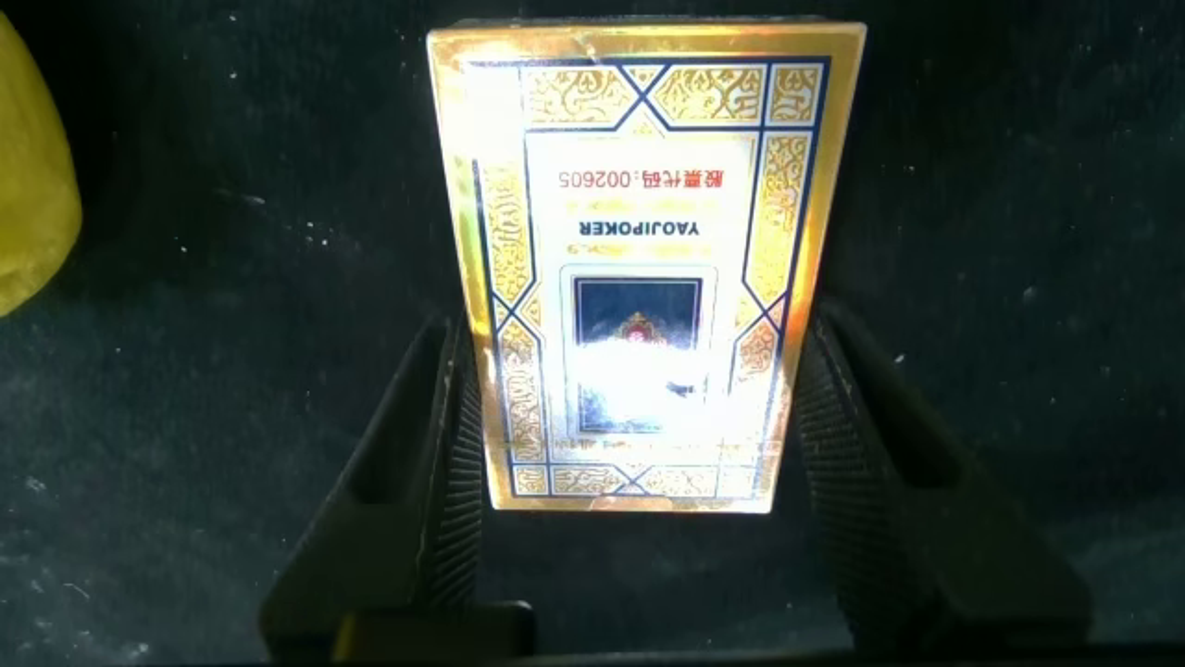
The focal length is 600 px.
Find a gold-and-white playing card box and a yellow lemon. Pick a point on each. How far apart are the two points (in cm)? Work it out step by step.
Gold-and-white playing card box: pixel (637, 167), depth ~ 9.2 cm
Yellow lemon: pixel (28, 186), depth ~ 8.9 cm
Difference across the image ~ 9.2 cm
Depth difference = 9.2 - 8.9 = 0.3 cm
Total distance = sqrt(difference across the image**2 + depth difference**2) = sqrt(9.2**2 + 0.3**2) = 9.2 cm
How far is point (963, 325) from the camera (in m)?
0.117
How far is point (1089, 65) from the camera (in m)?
0.093
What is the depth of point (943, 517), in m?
0.074
